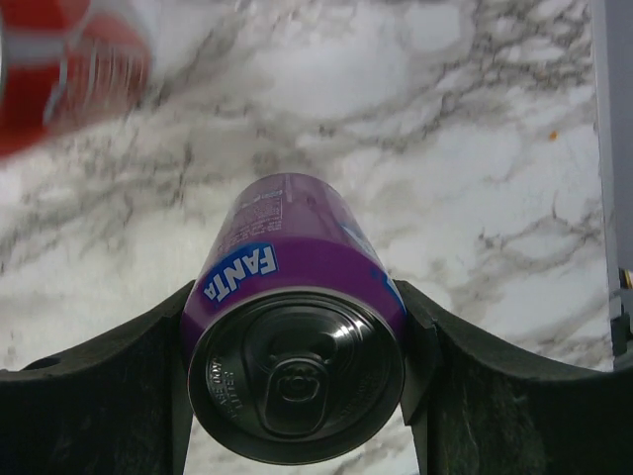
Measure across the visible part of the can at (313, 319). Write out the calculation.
Physical size ≈ 6.0 cm
Edges: (182, 319), (405, 319)
Size in pixels = 405 - 182 = 223 px
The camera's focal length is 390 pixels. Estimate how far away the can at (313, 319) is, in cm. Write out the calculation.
Depth = focal length · physical size / size in pixels = 390 · 6.0 / 223 = 10.5 cm
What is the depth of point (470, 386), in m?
0.076
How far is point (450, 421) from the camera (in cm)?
8.8
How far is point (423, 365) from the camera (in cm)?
10.4
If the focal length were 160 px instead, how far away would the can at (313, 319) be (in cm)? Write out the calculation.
Depth = focal length · physical size / size in pixels = 160 · 6.0 / 223 = 4.3 cm
